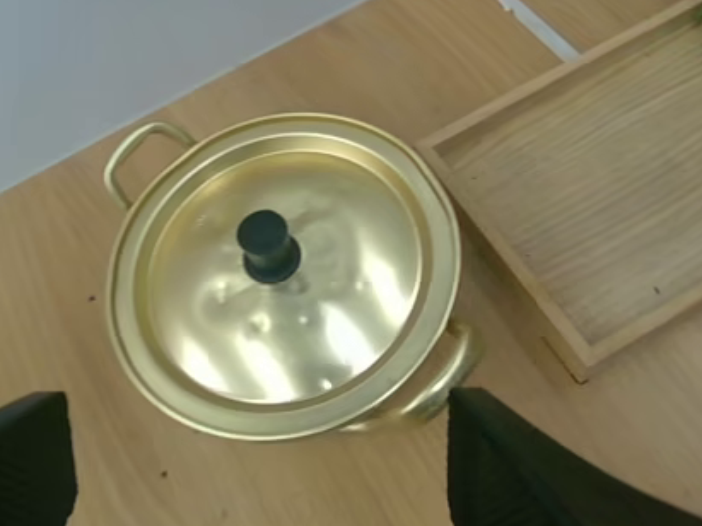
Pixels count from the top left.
In the real world, how wide is the lid at 327,315? Report lengths in cm.
Answer:
16.7 centimeters
distance camera the lid at 327,315
Report lengths in cm.
Answer:
29.6 centimeters
